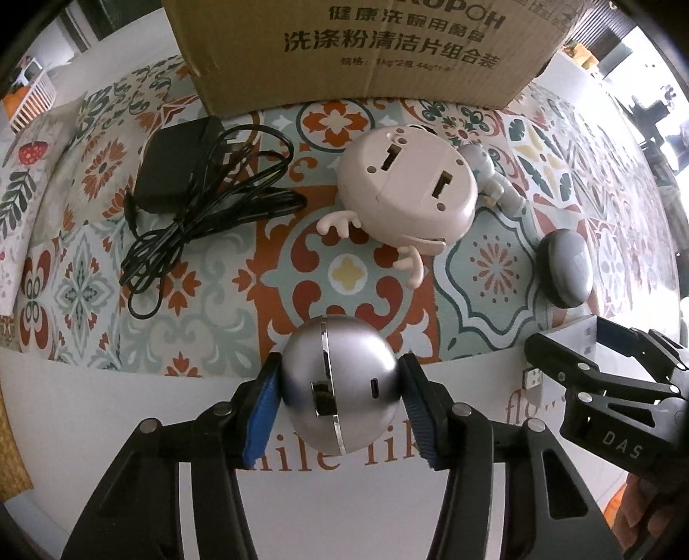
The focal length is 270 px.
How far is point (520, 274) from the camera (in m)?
0.145
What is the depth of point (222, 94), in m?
0.107
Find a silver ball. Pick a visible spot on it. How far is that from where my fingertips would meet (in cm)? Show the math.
Where the fingertips would meet: pixel (341, 362), depth ~ 13.1 cm
Silver ball: pixel (340, 384), depth ~ 9.6 cm
Ahead = object depth - fingertip depth = 9.6 - 13.1 = -3.5 cm
Right of the fingertips ~ 0.0 cm
Down from the fingertips ~ 0.0 cm
Straight-line distance = sqrt(ahead**2 + right**2 + down**2) = sqrt((-3.5)**2 + 0.0**2 + 0.0**2) = 3.5 cm
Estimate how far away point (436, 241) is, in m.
0.107
